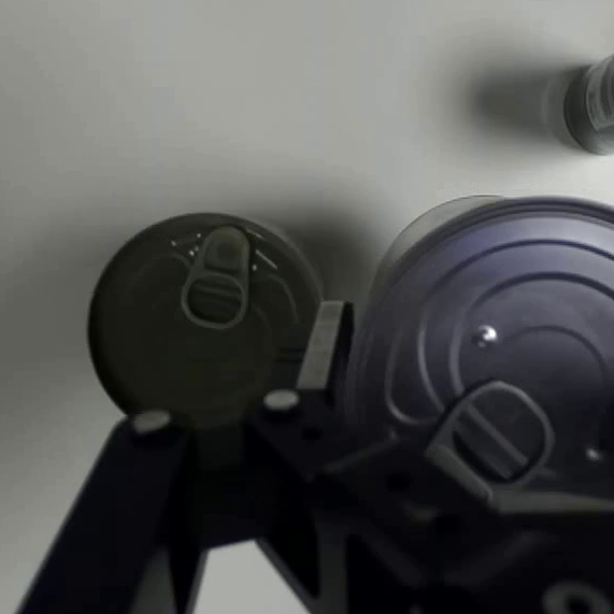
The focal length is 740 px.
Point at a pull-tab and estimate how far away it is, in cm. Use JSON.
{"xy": [495, 439], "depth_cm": 14.7}
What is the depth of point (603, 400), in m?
0.15
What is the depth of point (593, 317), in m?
0.15
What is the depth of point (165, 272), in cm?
23.2
